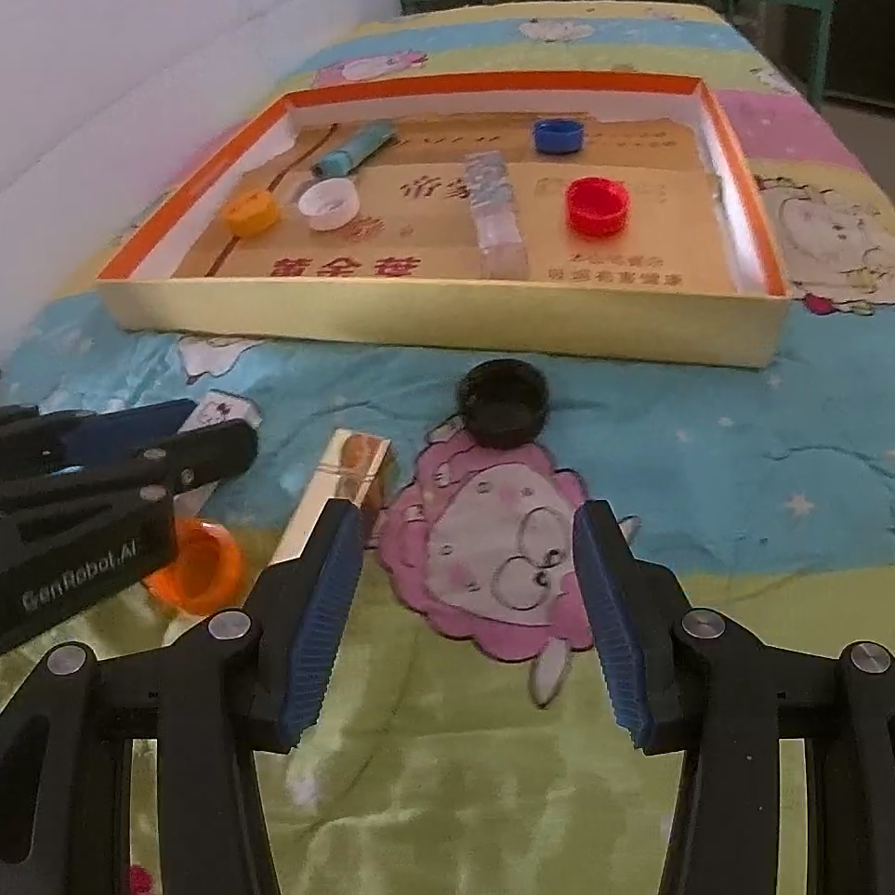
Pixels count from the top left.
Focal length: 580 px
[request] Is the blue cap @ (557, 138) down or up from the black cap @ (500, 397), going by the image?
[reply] up
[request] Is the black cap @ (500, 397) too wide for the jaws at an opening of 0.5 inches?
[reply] yes
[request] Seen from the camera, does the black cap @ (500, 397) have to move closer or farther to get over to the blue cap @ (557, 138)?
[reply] farther
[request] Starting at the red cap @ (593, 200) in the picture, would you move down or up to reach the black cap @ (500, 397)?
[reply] down
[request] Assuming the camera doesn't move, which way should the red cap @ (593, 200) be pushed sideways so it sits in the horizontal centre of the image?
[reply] left
